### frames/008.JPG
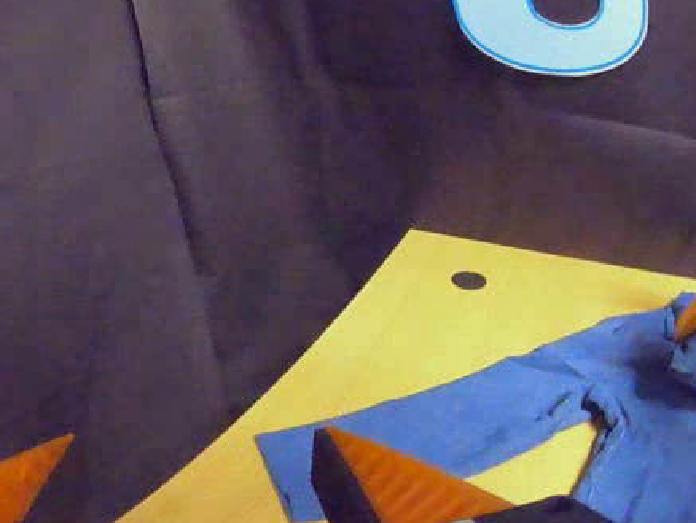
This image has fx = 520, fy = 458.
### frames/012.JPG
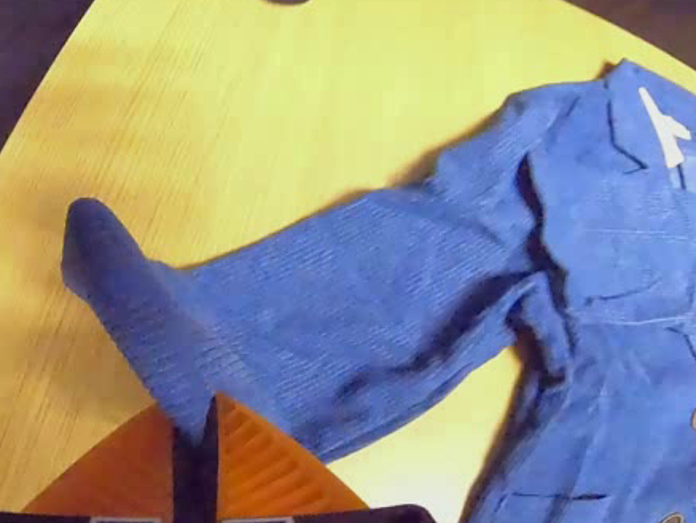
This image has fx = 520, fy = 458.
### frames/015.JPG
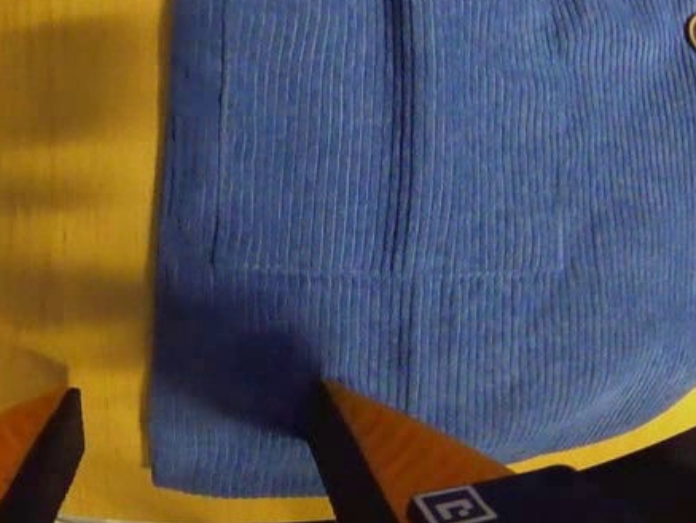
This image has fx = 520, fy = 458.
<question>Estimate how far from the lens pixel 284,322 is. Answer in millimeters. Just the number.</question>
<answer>151</answer>
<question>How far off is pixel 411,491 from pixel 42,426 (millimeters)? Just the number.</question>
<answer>86</answer>
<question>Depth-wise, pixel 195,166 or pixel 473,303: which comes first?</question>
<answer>pixel 195,166</answer>
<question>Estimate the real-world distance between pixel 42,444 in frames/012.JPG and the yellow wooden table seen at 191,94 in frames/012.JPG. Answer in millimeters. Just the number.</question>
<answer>274</answer>
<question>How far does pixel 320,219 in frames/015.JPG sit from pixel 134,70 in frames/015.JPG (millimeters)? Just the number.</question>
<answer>74</answer>
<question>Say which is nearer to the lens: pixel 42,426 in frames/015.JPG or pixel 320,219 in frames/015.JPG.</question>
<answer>pixel 42,426 in frames/015.JPG</answer>
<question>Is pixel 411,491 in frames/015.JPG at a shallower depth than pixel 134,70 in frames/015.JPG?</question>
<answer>yes</answer>
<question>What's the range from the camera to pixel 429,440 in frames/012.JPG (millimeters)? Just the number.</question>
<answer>291</answer>
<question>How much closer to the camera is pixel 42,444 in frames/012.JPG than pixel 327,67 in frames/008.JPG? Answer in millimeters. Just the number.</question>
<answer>543</answer>
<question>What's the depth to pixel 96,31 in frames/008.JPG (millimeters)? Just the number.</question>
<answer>574</answer>
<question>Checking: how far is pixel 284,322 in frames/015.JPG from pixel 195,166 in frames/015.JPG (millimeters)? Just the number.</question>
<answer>59</answer>
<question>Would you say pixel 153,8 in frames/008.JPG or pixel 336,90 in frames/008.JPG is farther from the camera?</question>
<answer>pixel 336,90 in frames/008.JPG</answer>
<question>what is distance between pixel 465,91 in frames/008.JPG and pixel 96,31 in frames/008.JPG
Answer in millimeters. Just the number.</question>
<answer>546</answer>
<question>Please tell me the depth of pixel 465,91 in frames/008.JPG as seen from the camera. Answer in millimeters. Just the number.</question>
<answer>714</answer>
